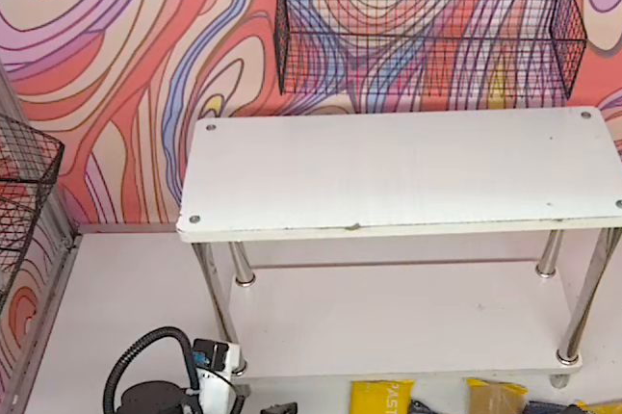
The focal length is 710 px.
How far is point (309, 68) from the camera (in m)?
1.058
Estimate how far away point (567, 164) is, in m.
0.826
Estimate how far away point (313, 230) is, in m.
0.751
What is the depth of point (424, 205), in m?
0.774
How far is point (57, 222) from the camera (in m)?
1.218
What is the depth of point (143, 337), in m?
0.632
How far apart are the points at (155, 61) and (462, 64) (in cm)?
45.4
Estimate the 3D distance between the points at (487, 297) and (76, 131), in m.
0.699
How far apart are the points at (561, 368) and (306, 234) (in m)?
0.442
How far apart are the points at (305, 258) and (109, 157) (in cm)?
36.1
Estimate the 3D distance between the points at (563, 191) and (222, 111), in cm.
57.8
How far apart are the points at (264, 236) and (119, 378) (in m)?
0.213
